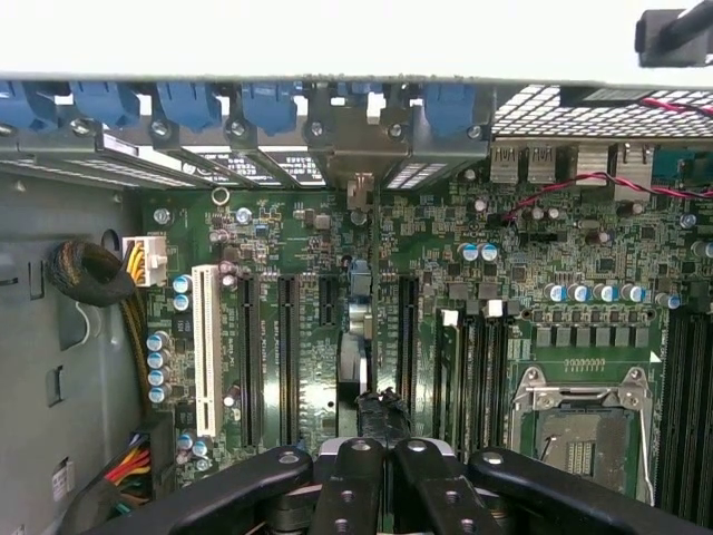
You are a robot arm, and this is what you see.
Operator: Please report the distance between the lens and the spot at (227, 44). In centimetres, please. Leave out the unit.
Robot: 7
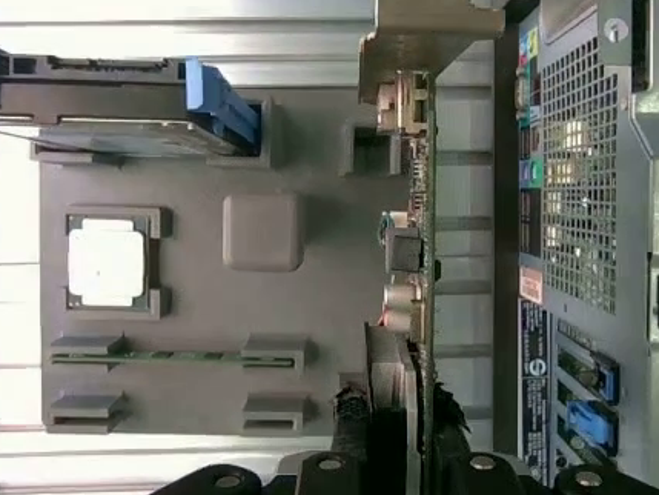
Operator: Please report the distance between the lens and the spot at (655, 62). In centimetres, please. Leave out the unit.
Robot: 21
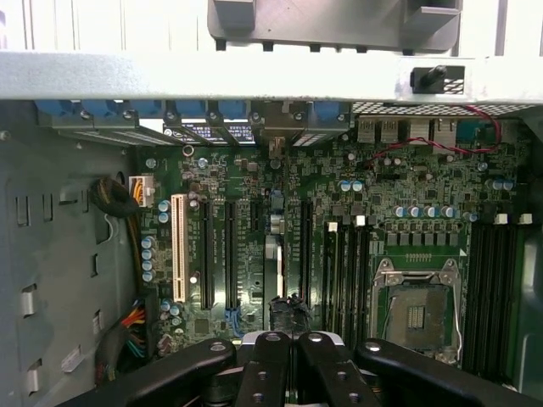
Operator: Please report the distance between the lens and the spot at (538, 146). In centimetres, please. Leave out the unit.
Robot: 26
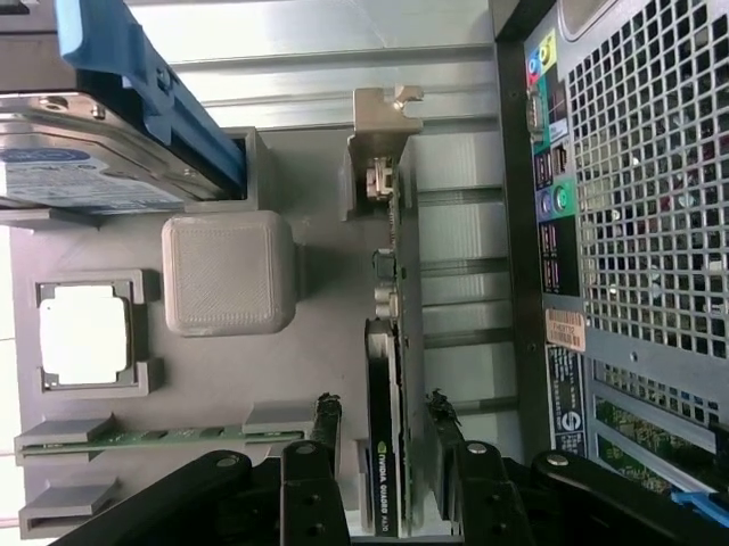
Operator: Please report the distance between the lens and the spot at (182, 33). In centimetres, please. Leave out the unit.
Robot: 24
